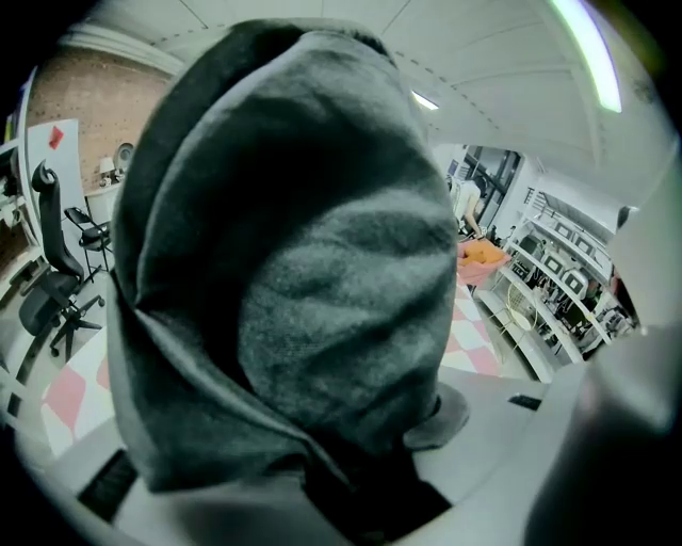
### Which is further off, the point at (458, 309) or the point at (447, 355)?
point at (458, 309)

### Can you tell me which is farther away, the point at (474, 270) or the point at (350, 196)?
point at (474, 270)

### Let me know the depth of the point at (336, 126). Use mm. Leave out the unit.
55

### depth of the point at (315, 197)
Use mm. Leave out the unit.
61

### distance from camera to the point at (262, 261), in mm? Leave out the unit.
61

### what's the real distance the point at (315, 197) to the point at (474, 270)
Use mm. Leave out the unit.
2231

